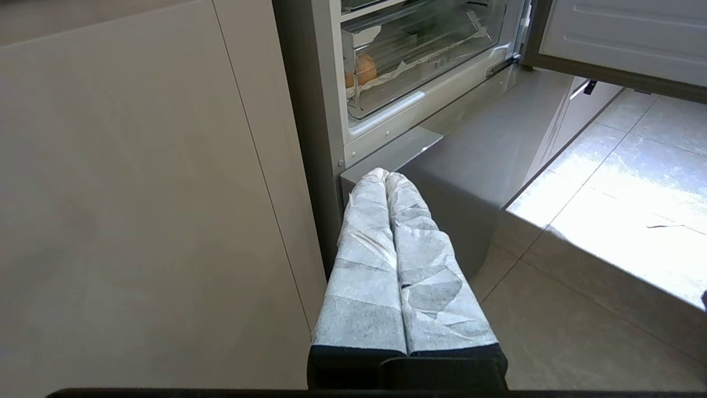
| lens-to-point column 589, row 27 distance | 64.5 cm |
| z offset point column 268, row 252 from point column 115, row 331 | 13.2 cm |
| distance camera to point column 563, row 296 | 123.9 cm |
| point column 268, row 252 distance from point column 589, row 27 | 69.5 cm |
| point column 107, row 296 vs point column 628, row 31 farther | point column 628, row 31 |
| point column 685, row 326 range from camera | 113.2 cm |
